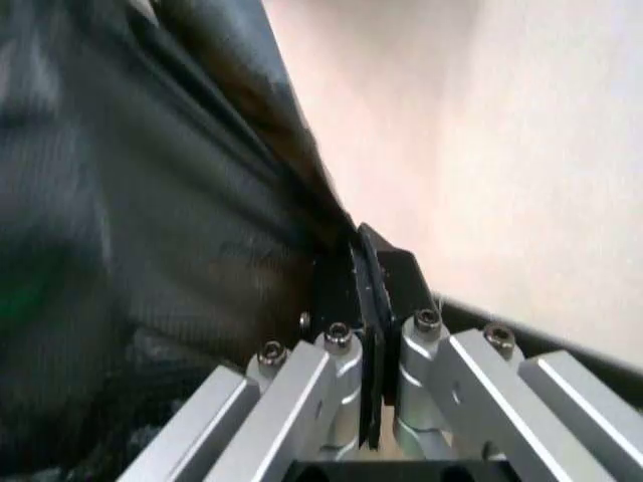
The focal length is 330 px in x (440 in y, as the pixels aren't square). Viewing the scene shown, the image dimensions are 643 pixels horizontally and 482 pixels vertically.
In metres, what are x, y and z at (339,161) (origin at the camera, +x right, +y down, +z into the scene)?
(0.031, -0.092, 0.487)

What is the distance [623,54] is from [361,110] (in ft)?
0.897

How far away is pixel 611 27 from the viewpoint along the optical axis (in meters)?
0.320

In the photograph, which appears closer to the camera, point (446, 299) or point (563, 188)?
point (563, 188)

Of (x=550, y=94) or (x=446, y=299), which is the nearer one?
(x=550, y=94)

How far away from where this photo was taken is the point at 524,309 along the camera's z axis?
48.1cm

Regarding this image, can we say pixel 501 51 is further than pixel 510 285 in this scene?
No

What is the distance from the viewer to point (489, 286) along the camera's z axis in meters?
0.486

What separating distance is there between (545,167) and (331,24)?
0.293 metres

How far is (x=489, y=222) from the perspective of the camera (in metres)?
0.445

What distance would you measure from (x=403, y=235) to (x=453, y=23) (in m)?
0.223

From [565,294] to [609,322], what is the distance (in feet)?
0.208

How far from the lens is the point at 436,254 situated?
0.496m

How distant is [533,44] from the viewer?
0.346 m

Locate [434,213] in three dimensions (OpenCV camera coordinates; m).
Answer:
(0.167, -0.032, 0.469)

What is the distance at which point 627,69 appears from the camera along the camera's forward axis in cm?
32.8

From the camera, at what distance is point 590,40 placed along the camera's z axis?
1.079 feet
